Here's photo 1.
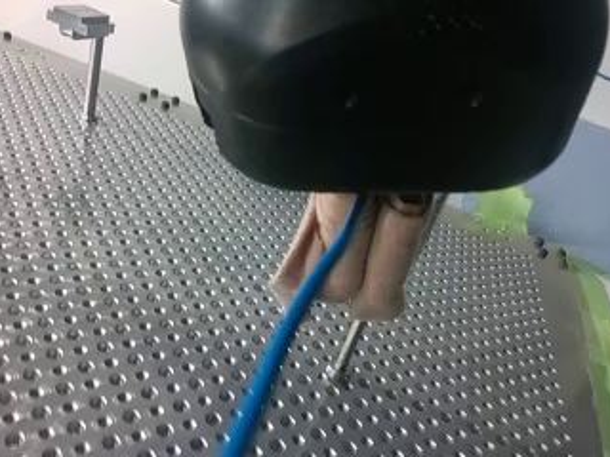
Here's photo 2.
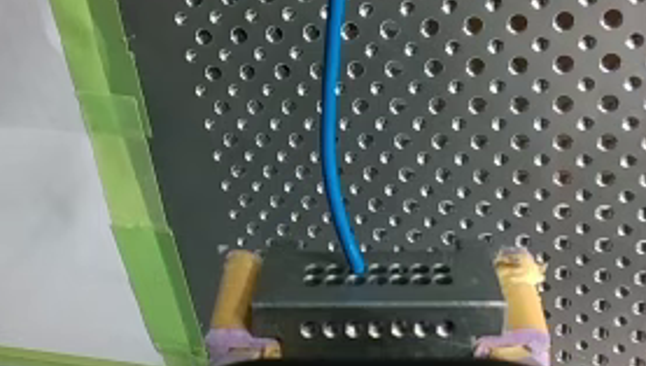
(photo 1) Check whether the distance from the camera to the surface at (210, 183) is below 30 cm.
No
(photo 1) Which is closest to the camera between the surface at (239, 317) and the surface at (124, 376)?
The surface at (124, 376), it seems.
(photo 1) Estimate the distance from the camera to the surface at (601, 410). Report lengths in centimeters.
Looks like 45.0 cm.
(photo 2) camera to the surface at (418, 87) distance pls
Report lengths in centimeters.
The surface at (418, 87) sits about 34.7 cm away.
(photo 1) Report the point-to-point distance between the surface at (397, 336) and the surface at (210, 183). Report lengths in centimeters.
25.8 cm or so.
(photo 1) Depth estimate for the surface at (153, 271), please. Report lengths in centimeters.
Maybe 44.2 cm.
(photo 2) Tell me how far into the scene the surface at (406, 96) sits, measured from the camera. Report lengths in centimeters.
34.7 cm.
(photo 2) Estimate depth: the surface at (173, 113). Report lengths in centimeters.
39.8 cm from the camera.
